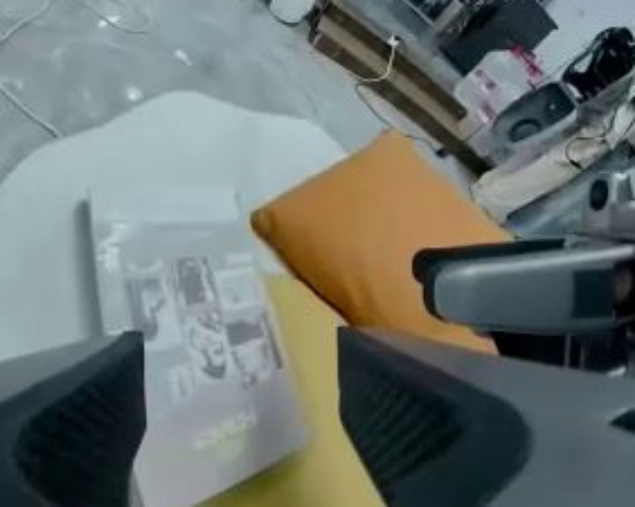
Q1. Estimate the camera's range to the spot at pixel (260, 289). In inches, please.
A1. approximately 13.3 inches

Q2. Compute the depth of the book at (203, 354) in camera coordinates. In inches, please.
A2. approximately 10.7 inches

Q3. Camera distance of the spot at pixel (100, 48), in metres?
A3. approximately 0.641 metres

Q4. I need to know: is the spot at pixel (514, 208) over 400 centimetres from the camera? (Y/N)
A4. N

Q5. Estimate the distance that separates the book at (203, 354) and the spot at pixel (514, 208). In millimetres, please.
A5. approximately 1889 millimetres

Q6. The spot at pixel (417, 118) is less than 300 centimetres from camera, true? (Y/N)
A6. Y

